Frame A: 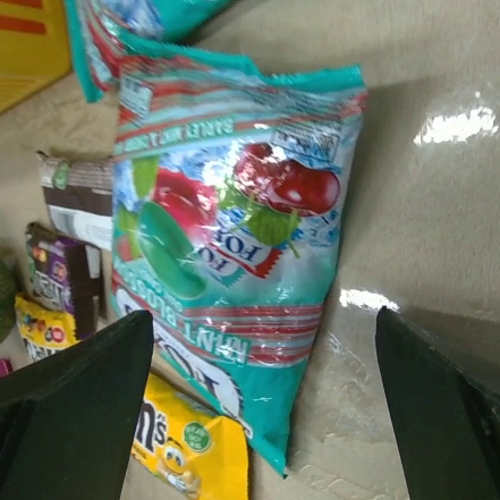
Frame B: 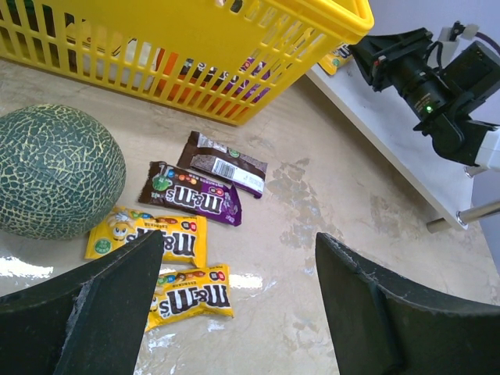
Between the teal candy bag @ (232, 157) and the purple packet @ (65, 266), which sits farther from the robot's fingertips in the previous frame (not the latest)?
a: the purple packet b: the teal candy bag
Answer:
a: the purple packet
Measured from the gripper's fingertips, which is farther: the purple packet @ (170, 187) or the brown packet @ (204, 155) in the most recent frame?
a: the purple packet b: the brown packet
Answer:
b: the brown packet
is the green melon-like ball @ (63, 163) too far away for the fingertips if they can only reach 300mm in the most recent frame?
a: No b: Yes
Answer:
a: No
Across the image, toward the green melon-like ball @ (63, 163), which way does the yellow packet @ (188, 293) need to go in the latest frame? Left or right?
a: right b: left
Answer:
b: left
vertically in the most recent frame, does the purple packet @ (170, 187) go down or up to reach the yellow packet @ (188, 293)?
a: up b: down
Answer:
b: down
